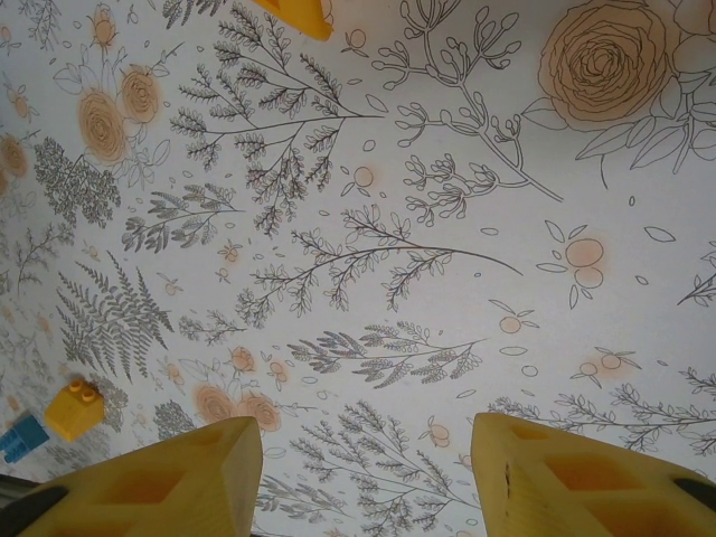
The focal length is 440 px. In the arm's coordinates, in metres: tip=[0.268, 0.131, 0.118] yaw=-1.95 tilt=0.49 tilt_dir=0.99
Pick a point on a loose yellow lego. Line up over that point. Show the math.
Loose yellow lego: pixel (74, 410)
Where the gripper would land: (482, 274)
Offset right in the picture ≈ -0.317 m
Offset up in the picture ≈ -0.162 m
Picture right, in the arm's axes = (cos(yaw), sin(yaw)) = (cos(-1.95), sin(-1.95)) = (-0.370, -0.929)
Picture up, in the arm's axes = (-sin(yaw), cos(yaw)) = (0.929, -0.370)
Move = offset right * picture right + offset up * picture up = -0.317 * (-0.370, -0.929) + (-0.162) * (0.929, -0.370) = (-0.033, 0.354) m
Goal = tip + move = (0.268, 0.131) + (-0.033, 0.354) = (0.235, 0.485) m
Length of the move = sqrt((-0.033)^2 + 0.354^2) = 0.356 m
Already lined up (within 0.02 m)? 0.356 >= 0.02, so no
